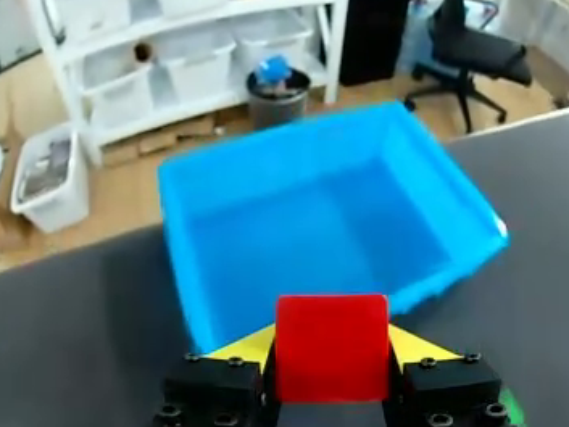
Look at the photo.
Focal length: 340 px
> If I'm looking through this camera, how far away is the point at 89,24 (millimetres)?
Roughly 872 mm
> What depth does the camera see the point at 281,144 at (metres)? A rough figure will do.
Roughly 0.28 m
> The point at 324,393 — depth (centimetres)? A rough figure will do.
Roughly 9 cm
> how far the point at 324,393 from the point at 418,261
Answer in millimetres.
Roughly 216 mm
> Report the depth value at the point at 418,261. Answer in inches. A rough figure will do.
Roughly 11 in
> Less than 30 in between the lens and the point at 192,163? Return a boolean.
True
